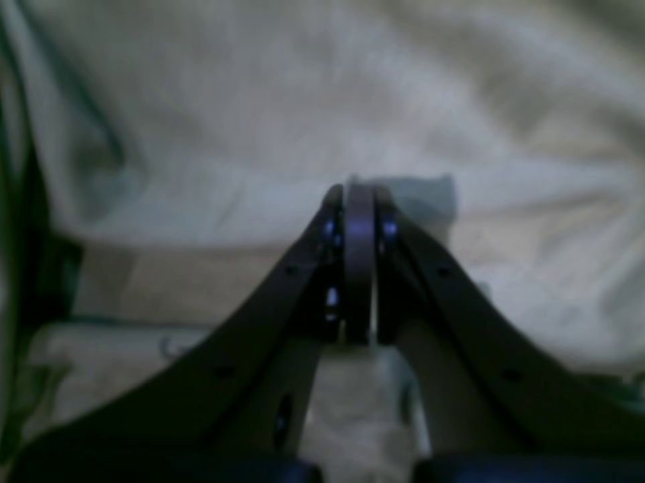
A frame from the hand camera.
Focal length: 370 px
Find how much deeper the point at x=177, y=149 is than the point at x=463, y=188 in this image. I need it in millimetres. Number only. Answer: 29
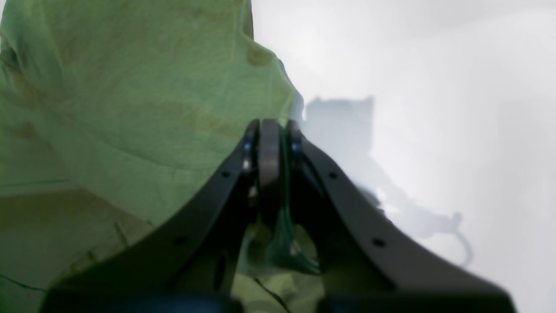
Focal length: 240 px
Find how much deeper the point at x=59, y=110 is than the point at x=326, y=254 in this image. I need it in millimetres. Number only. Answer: 82
